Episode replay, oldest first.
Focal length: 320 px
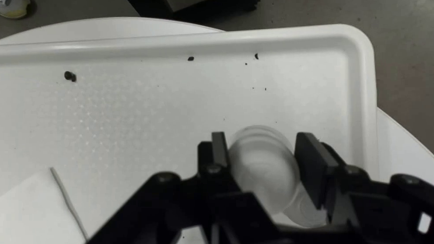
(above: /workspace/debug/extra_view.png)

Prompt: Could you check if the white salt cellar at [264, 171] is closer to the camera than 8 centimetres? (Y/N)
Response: N

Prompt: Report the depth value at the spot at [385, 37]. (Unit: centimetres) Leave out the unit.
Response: 106.9

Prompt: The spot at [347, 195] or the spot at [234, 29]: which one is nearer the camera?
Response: spot at [347, 195]

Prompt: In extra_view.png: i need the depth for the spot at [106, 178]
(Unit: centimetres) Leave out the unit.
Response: 34.8

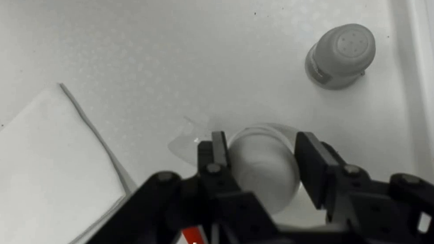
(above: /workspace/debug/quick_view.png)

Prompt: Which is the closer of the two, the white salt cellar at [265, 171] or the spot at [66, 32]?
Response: white salt cellar at [265, 171]

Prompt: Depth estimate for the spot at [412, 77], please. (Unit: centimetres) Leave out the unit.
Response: 26.3

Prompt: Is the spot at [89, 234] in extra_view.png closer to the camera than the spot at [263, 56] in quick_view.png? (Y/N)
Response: N

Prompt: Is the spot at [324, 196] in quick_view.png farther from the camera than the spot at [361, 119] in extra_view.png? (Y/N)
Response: N

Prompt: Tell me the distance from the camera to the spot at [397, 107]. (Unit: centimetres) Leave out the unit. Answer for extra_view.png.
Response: 105.2

